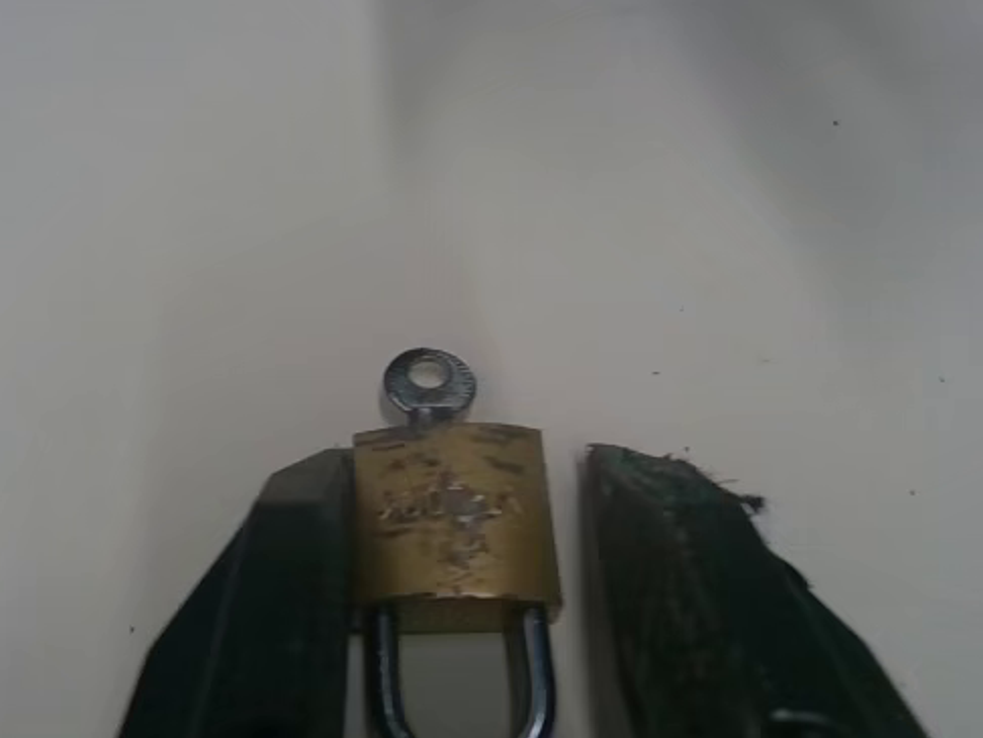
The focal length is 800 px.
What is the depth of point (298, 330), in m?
0.116
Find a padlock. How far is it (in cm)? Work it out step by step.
Pixel: (456, 555)
Endpoints: (354, 569), (555, 569)
Size in the image = 555 − 354 = 201 px
Physical size ≈ 2.2 cm
Distance = focal length × physical size / size in the image = 800 × 2.2 / 201 = 8.8 cm
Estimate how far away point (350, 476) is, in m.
0.097
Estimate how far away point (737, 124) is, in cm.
13.6
